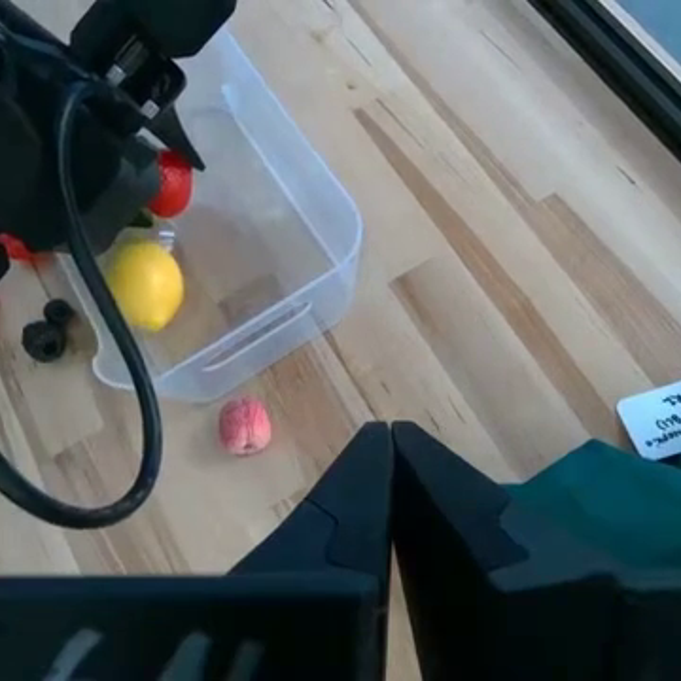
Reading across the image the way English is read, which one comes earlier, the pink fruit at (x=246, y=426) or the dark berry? The dark berry.
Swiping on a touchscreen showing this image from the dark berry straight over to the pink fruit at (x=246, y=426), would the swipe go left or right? Right.
